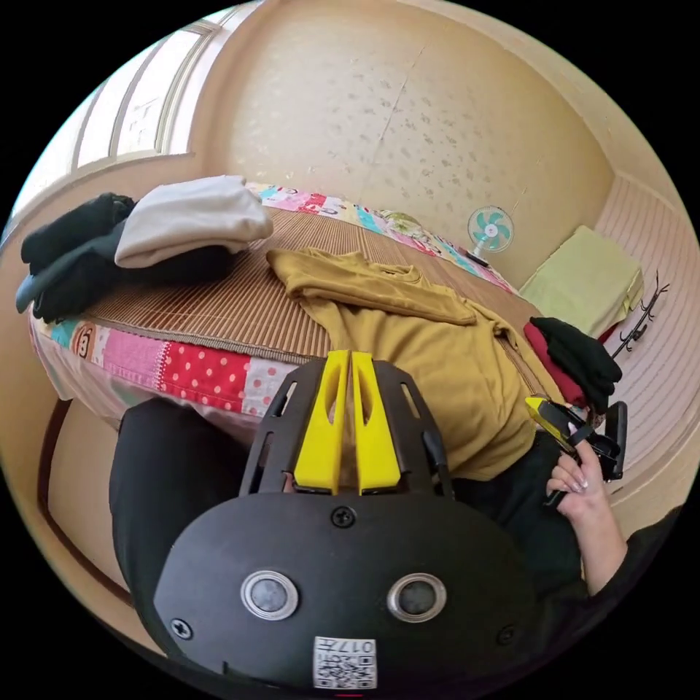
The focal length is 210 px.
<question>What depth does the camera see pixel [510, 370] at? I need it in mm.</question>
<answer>about 431 mm</answer>
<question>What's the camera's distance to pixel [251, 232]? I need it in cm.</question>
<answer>about 32.5 cm</answer>
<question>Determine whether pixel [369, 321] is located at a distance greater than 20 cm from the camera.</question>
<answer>yep</answer>
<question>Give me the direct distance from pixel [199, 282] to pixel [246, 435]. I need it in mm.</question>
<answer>about 320 mm</answer>
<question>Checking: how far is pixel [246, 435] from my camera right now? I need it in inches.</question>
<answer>about 11.1 in</answer>
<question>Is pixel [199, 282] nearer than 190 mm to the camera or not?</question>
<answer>nope</answer>
